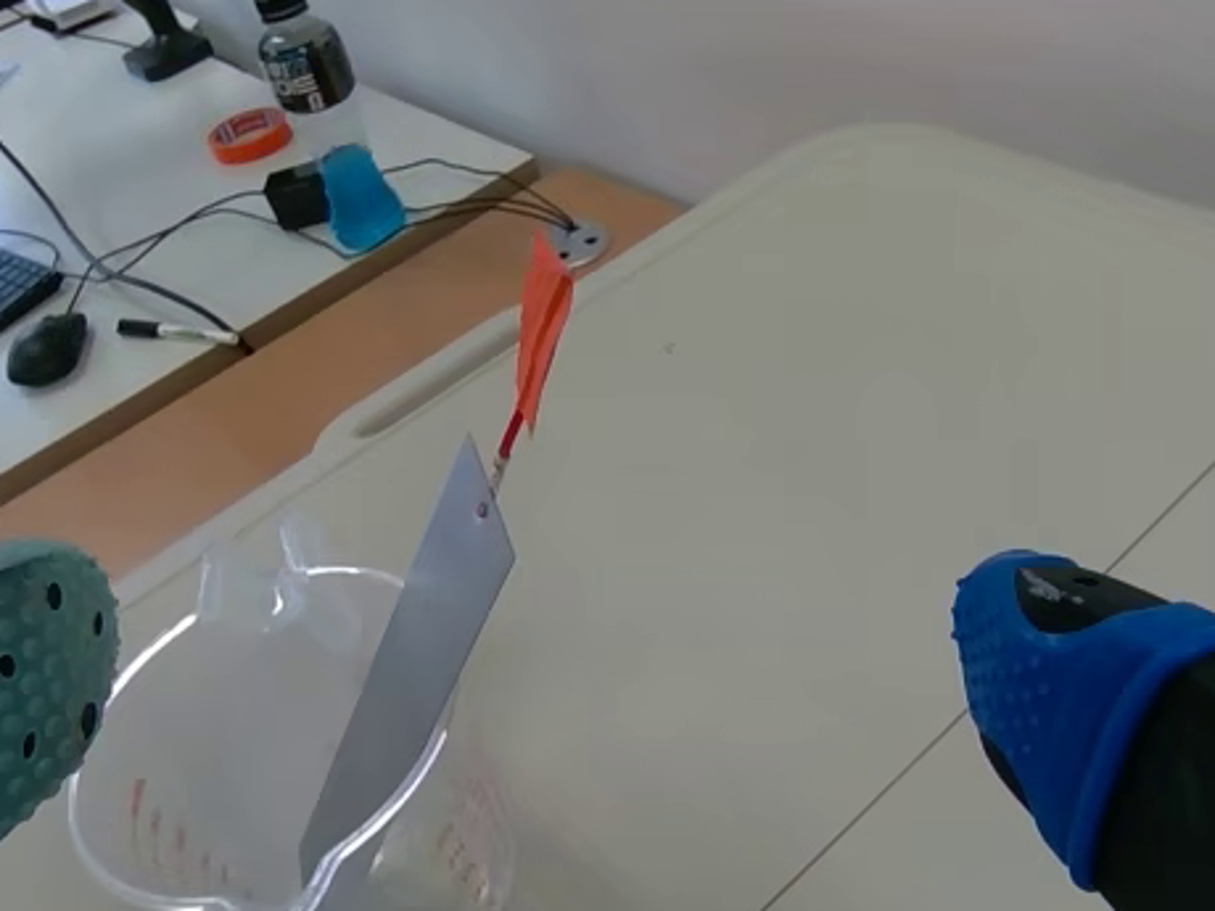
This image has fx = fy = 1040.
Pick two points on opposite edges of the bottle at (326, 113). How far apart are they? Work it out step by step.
Real size ~ 5.8 cm
Opposite edges: (294, 127), (355, 102)
Size in pixels = sqrt((355 - 294)**2 + (127 - 102)**2) = 66 px
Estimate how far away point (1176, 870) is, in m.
0.08
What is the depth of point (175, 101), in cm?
127.4
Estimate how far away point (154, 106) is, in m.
1.27
